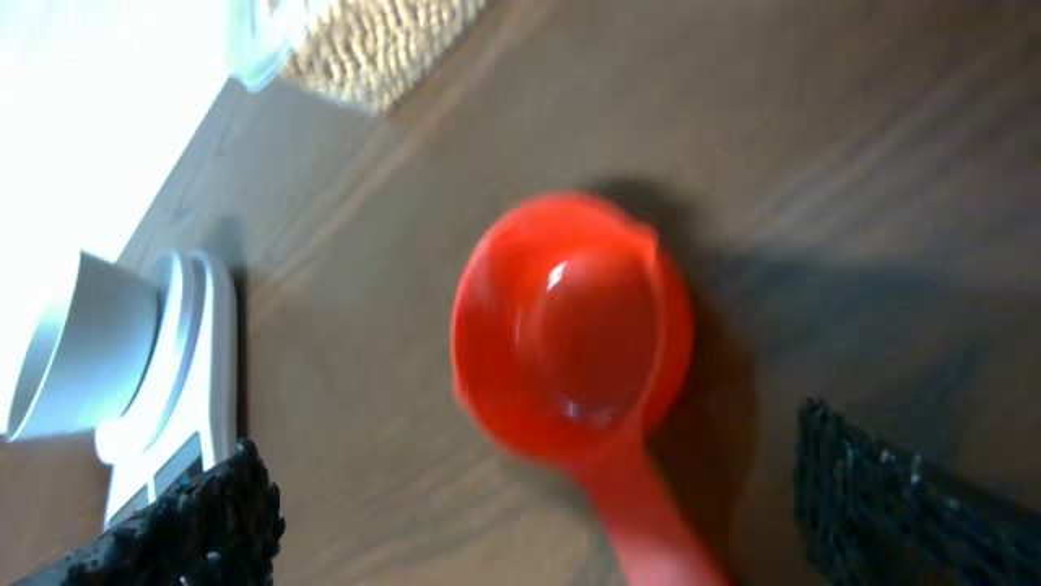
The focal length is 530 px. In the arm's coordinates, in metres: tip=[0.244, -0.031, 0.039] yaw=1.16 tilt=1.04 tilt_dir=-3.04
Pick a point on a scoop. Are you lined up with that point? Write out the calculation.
Scoop: at (573, 323)
Spot straight below the gripper: (656, 496)
Error right in the image ≈ -0.017 m
Error up in the image ≈ 0.048 m
Image right, in the arm's axes = (cos(yaw), sin(yaw)) = (cos(1.16), sin(1.16)) = (0.399, 0.917)
Image up, in the arm's axes = (-sin(yaw), cos(yaw)) = (-0.917, 0.399)
Move = error right * image right + error up * image up = -0.017 * (0.399, 0.917) + 0.048 * (-0.917, 0.399) = (-0.051, 0.004) m
New position = tip + move = (0.244, -0.031) + (-0.051, 0.004) = (0.193, -0.027) m
Distance to move = sqrt((-0.051)^2 + 0.004^2) = 0.051 m
Lined up (within 0.02 m)? 0.051 >= 0.02, so no
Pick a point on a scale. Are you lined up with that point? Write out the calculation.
Scale: at (168, 440)
Spot straight below the gripper: (656, 496)
Error right in the image ≈ -0.296 m
Error up in the image ≈ 0.037 m
Image right, in the arm's axes = (cos(yaw), sin(yaw)) = (cos(1.16), sin(1.16)) = (0.399, 0.917)
Image up, in the arm's axes = (-sin(yaw), cos(yaw)) = (-0.917, 0.399)
Move = error right * image right + error up * image up = -0.296 * (0.399, 0.917) + 0.037 * (-0.917, 0.399) = (-0.152, -0.257) m
New position = tip + move = (0.244, -0.031) + (-0.152, -0.257) = (0.092, -0.288) m
Distance to move = sqrt((-0.152)^2 + (-0.257)^2) = 0.299 m
Lined up (within 0.02 m)? 0.299 >= 0.02, so no
